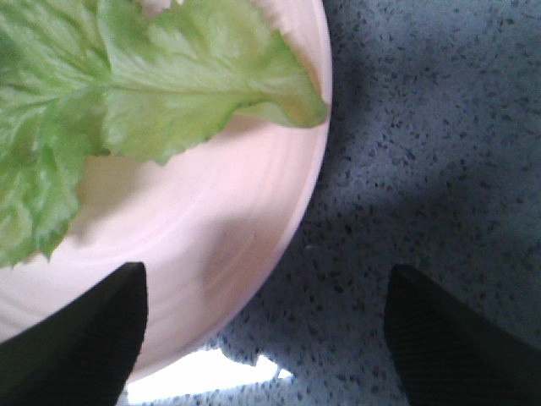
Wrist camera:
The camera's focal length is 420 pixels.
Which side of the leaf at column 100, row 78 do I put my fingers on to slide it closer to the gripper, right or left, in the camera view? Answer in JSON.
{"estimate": "left"}
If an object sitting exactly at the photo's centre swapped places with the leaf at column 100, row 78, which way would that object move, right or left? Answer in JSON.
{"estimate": "left"}
